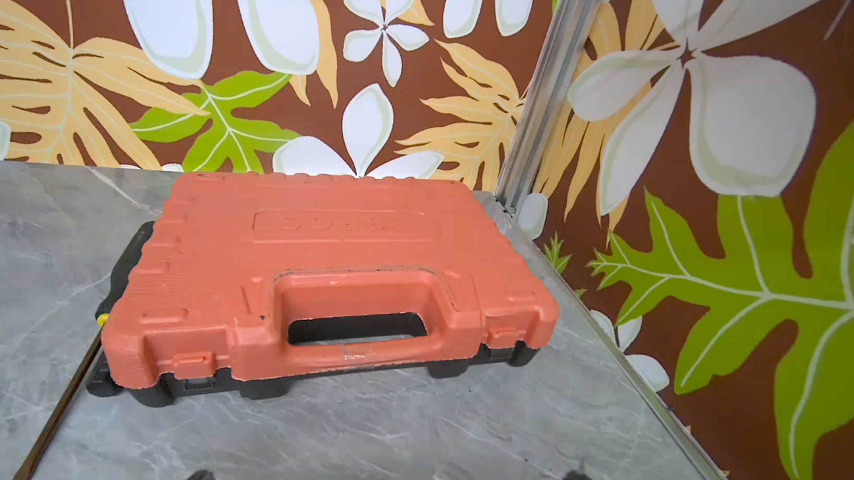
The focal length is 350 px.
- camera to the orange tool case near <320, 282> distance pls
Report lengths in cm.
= 21.7
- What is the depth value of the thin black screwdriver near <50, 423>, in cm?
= 18.6
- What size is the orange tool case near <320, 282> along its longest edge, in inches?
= 10.2
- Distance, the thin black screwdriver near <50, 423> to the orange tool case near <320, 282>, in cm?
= 15.8
